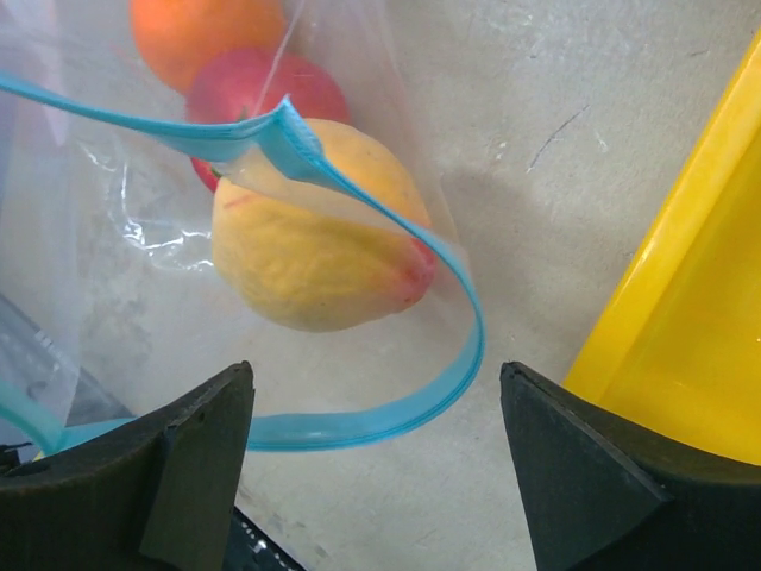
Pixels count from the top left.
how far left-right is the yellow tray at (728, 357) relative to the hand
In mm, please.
130 millimeters right
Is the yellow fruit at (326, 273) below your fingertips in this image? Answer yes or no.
no
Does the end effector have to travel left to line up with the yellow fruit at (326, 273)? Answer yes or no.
yes
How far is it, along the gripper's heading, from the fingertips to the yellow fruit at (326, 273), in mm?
34 millimeters
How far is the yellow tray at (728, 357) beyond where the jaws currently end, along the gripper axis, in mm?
30 millimeters
